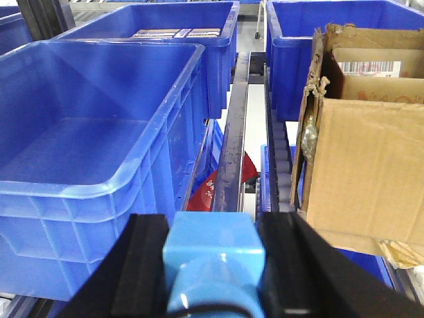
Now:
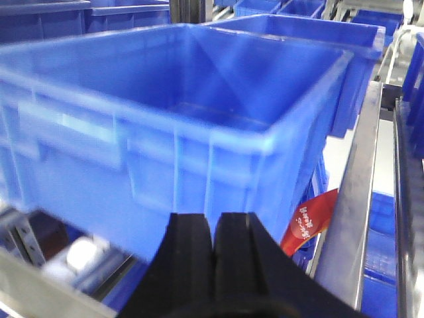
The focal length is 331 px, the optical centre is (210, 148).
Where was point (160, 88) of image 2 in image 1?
[32, 112]
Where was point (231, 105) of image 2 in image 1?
[113, 110]
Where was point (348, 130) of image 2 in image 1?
[223, 110]
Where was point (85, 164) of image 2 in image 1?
out of view
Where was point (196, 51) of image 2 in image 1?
[61, 66]
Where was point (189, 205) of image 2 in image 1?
[68, 245]
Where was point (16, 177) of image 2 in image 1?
out of view
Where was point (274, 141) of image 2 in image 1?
[119, 180]
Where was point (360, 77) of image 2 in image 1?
[218, 63]
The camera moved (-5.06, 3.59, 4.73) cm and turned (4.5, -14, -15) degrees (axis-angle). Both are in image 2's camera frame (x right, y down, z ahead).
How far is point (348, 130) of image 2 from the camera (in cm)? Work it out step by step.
Same point in image 1: (223, 110)
Lens distortion: small
With the camera's turn undone = (223, 110) rotated by (-4.5, 14, 15) degrees = (312, 151)
Parallax in x = 312 − 348 = -36 px
Pixels from centre = 312 − 210 = 102 px
Depth = (focal length × move right − pixels from centre × move ahead) / parallax = (331 × (-5.06) − 102 × 4.73) / (-36) = (-1674.86 − 482.46) / (-36) = -2157.32 / (-36) = 59.9 cm
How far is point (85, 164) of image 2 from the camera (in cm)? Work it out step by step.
Same point in image 1: out of view, so can't triangulate
Depth ≈ 28.0 cm
